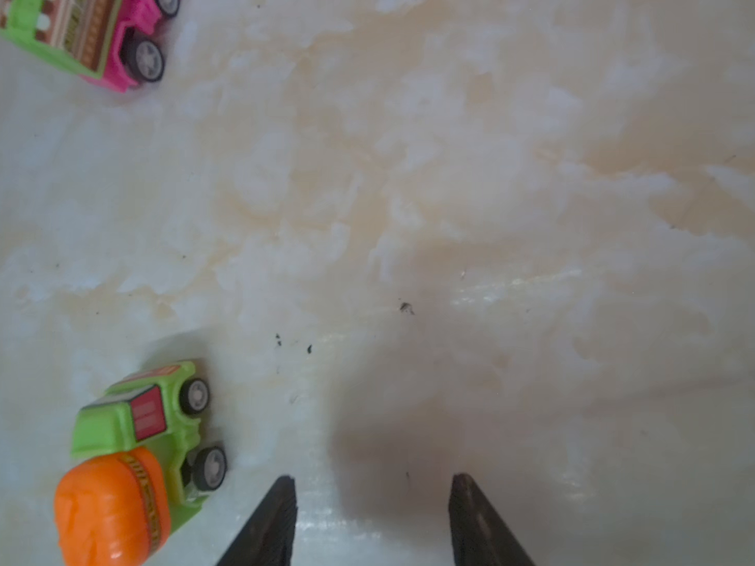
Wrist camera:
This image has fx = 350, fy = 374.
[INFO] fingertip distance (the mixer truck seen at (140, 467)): 6.7 centimeters
